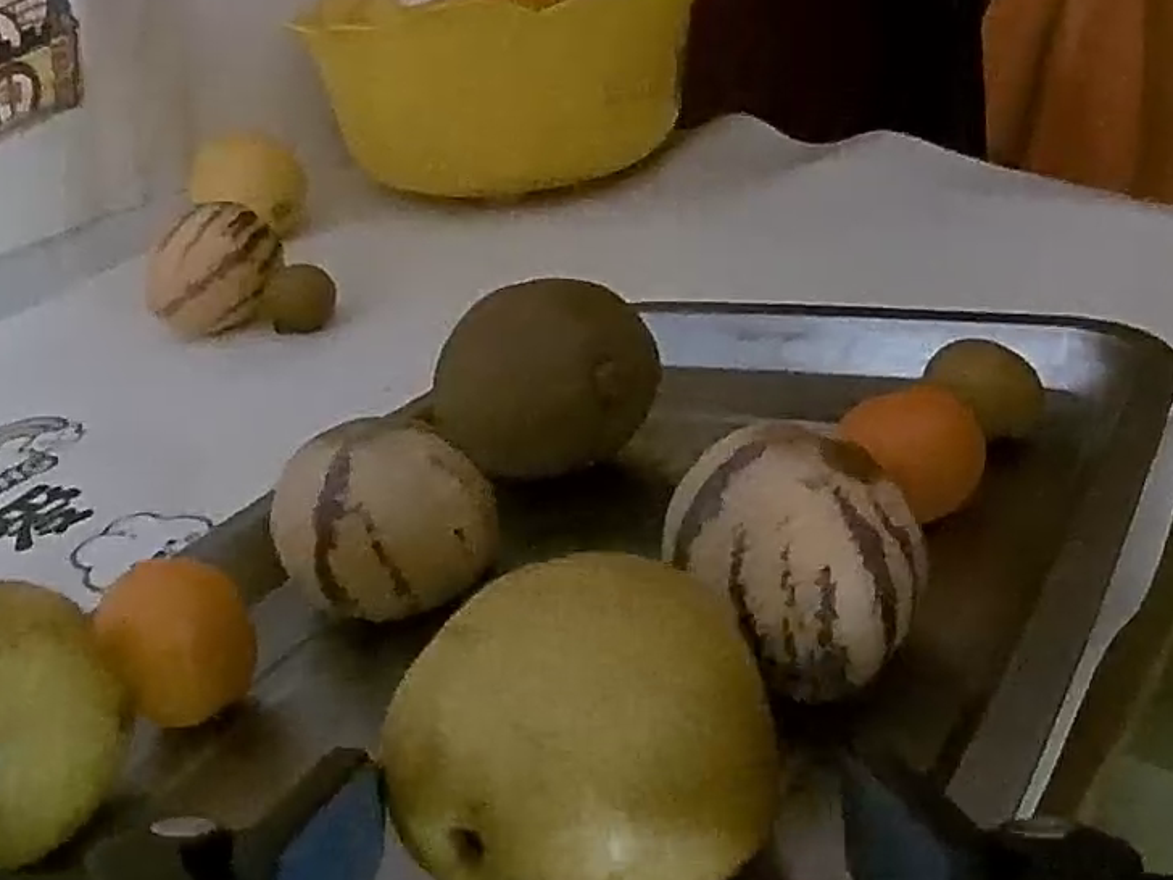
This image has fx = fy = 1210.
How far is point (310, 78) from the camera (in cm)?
61.1
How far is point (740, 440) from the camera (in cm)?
21.4
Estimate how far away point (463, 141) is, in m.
0.517
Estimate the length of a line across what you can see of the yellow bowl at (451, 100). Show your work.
True size ≈ 16.3 cm
Opposite edges: (331, 101), (681, 68)
Size in pixels = √((681 - 331)² + (101 - 68)²) = 352 px
